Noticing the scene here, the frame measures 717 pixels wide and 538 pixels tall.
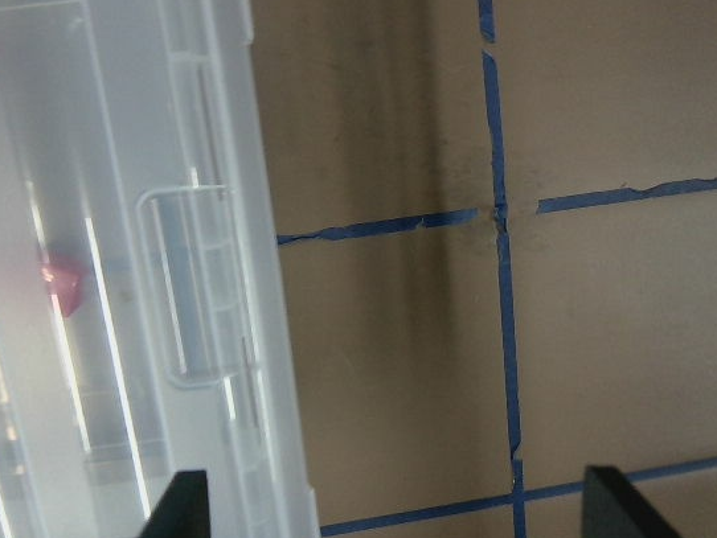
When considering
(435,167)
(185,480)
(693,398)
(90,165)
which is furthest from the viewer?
(693,398)

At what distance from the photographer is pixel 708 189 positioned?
0.468m

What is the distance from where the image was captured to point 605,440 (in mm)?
506

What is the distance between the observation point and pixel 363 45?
41.4cm

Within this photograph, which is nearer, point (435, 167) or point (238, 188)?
point (238, 188)

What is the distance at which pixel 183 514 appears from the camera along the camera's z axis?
0.125 meters

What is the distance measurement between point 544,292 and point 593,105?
14.3 centimetres

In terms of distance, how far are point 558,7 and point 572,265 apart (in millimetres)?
187

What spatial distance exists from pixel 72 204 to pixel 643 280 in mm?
413

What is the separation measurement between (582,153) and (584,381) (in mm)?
180

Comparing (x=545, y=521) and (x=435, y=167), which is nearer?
(x=435, y=167)

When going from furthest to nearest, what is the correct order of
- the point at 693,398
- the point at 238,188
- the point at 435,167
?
the point at 693,398 > the point at 435,167 > the point at 238,188

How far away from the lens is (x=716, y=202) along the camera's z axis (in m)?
0.472

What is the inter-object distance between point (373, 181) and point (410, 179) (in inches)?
1.06

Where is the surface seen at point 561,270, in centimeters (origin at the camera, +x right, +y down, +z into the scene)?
(15.5, 0.1, 46.9)

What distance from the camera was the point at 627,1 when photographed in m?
0.429

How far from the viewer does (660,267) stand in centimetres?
47.8

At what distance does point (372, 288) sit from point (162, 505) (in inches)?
13.07

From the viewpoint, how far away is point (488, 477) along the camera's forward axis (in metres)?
0.501

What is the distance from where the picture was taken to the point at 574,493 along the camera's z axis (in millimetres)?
513

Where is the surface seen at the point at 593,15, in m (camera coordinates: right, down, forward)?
(0.166, -0.179, 0.429)

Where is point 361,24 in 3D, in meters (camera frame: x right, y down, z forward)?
(0.002, -0.166, 0.411)
